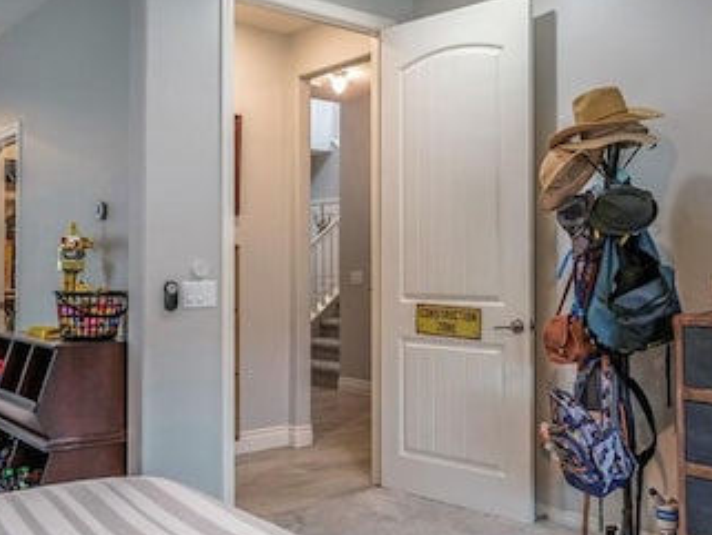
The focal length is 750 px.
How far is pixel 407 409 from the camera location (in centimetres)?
385

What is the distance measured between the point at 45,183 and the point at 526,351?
3.08 metres

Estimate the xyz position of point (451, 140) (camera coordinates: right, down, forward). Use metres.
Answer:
(0.47, -0.62, 3.63)

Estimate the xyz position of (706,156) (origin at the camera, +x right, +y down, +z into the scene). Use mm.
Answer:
(1381, -438, 2854)

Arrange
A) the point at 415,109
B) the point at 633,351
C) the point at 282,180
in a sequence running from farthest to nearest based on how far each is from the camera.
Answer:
1. the point at 282,180
2. the point at 415,109
3. the point at 633,351

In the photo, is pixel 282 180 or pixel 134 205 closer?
pixel 134 205

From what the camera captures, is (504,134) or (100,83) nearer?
(504,134)

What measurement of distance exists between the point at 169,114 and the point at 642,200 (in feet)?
6.36

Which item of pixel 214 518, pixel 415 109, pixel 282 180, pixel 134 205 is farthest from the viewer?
pixel 282 180

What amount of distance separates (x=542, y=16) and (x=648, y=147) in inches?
34.7

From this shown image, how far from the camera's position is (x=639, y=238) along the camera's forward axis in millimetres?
2706

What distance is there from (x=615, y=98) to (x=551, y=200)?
0.46 metres

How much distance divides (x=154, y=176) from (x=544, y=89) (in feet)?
5.96

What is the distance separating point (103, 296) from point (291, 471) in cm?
171

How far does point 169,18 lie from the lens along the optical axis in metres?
3.19

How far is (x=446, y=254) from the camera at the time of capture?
3.66 meters

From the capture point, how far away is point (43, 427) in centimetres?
306

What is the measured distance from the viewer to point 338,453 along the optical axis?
15.7ft

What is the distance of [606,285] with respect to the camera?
2.69 m

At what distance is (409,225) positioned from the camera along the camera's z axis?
383cm

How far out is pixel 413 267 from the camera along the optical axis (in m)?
3.81

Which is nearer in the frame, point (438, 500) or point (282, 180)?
point (438, 500)

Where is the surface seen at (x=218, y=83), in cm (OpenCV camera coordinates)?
(-60, -82, 332)
